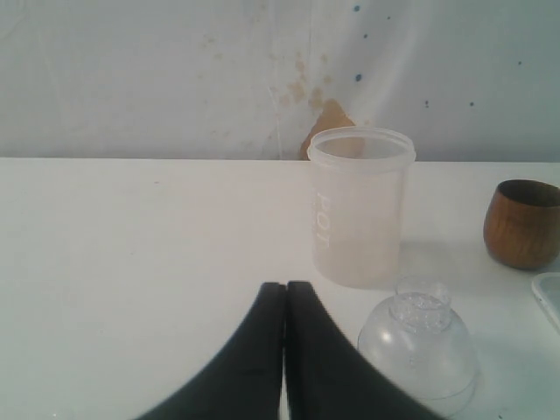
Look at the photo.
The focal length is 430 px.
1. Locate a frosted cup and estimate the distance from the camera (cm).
(x=360, y=217), 39.3 centimeters
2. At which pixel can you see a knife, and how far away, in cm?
I don't see the knife anywhere in the frame.
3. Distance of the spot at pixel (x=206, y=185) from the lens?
The depth is 65.6 centimeters.
